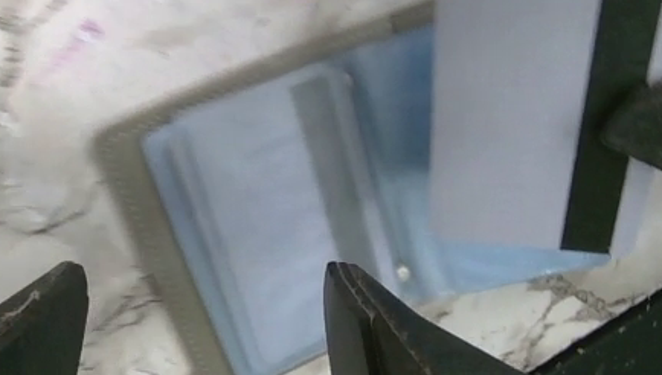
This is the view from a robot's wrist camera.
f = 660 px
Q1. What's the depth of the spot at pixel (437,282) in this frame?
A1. roughly 252 millimetres

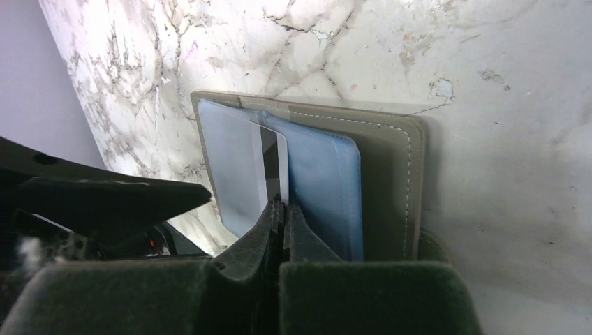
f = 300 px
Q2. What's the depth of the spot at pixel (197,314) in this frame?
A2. roughly 31 millimetres

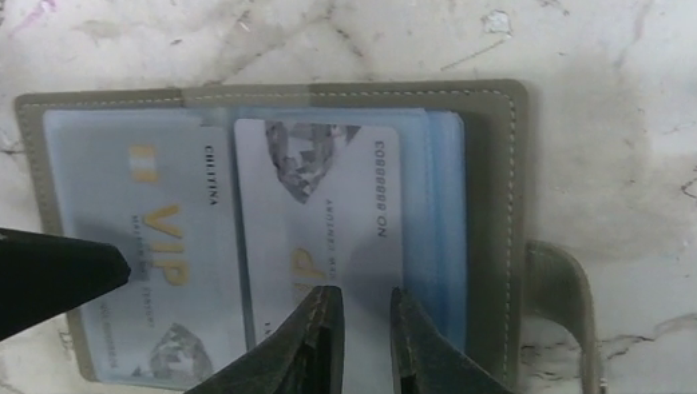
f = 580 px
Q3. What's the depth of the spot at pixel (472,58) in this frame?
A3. roughly 145 millimetres

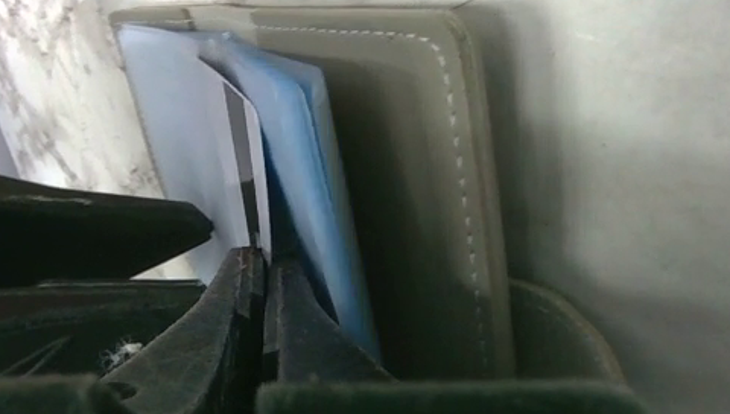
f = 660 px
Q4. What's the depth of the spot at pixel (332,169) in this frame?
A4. roughly 110 millimetres

